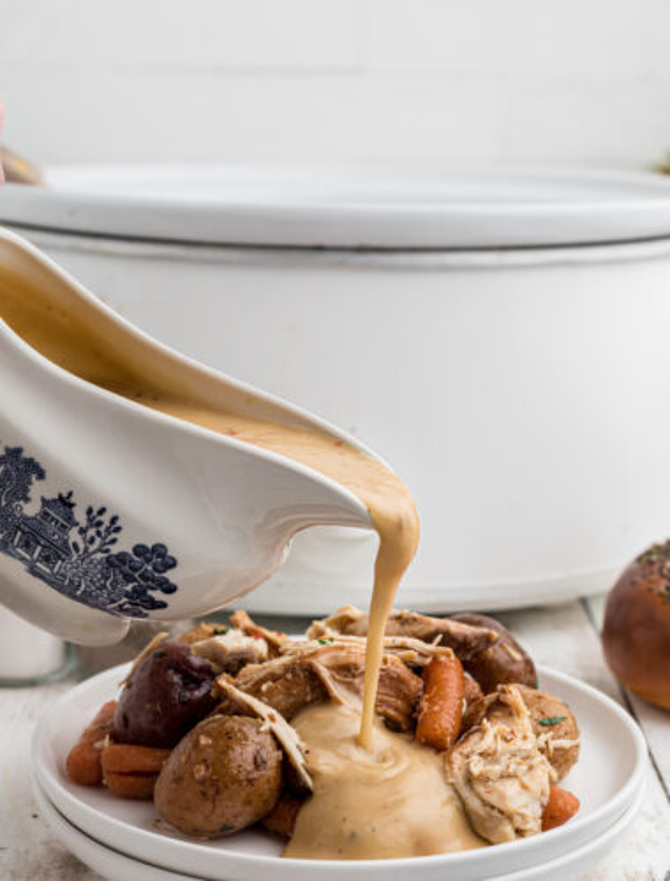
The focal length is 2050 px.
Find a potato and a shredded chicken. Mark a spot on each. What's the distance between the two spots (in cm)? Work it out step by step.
Potato: pixel (221, 777), depth ≈ 72.3 cm
Shredded chicken: pixel (332, 681), depth ≈ 77.5 cm
Difference in the image plane ≈ 4.8 cm
Depth difference = 77.5 - 72.3 = 5.2 cm
Total distance = √(difference in the image plane² + depth difference²) = √(4.8² + 5.2²) = 7.1 cm
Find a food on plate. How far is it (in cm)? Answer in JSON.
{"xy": [318, 751], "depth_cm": 74.6}
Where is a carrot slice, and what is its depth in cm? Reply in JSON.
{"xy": [441, 702], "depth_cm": 77.2}
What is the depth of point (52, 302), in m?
0.76
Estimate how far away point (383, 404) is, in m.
0.98
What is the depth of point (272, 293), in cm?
96.8
